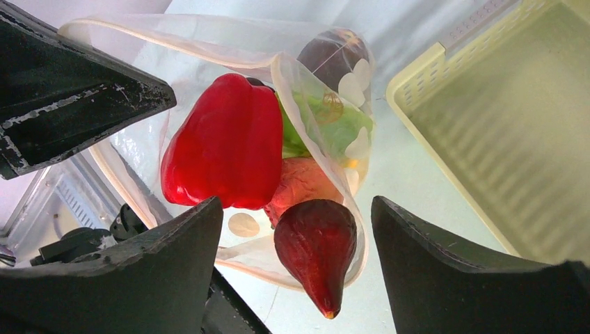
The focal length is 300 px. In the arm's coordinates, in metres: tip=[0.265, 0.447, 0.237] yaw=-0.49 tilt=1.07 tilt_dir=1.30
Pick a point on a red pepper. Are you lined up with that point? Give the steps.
Red pepper: pixel (222, 156)
Where the gripper would land if lowered straight down: (312, 203)
Error right in the picture: about -0.046 m
Error up in the picture: about 0.027 m
Picture right, in the arm's axes = (cos(yaw), sin(yaw)) = (cos(-0.49), sin(-0.49)) = (0.882, -0.471)
Picture up, in the arm's axes = (-sin(yaw), cos(yaw)) = (0.471, 0.882)
Move = error right * picture right + error up * picture up = -0.046 * (0.882, -0.471) + 0.027 * (0.471, 0.882) = (-0.028, 0.045) m
New position = tip + move = (0.265, 0.447) + (-0.028, 0.045) = (0.237, 0.492) m
Length of the move = sqrt((-0.028)^2 + 0.045^2) = 0.053 m
Lined up (within 0.02 m)? 0.053 >= 0.02, so no
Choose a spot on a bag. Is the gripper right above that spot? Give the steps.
Bag: pixel (202, 46)
Where the gripper would land if lowered straight down: (312, 203)
Error right in the picture: about -0.030 m
Error up in the picture: about 0.068 m
Picture right, in the arm's axes = (cos(yaw), sin(yaw)) = (cos(-0.49), sin(-0.49)) = (0.882, -0.471)
Picture up, in the arm's axes = (-sin(yaw), cos(yaw)) = (0.471, 0.882)
Move = error right * picture right + error up * picture up = -0.030 * (0.882, -0.471) + 0.068 * (0.471, 0.882) = (0.006, 0.074) m
New position = tip + move = (0.265, 0.447) + (0.006, 0.074) = (0.271, 0.521) m
Length of the move = sqrt(0.006^2 + 0.074^2) = 0.074 m
Lined up (within 0.02 m)? 0.074 >= 0.02, so no
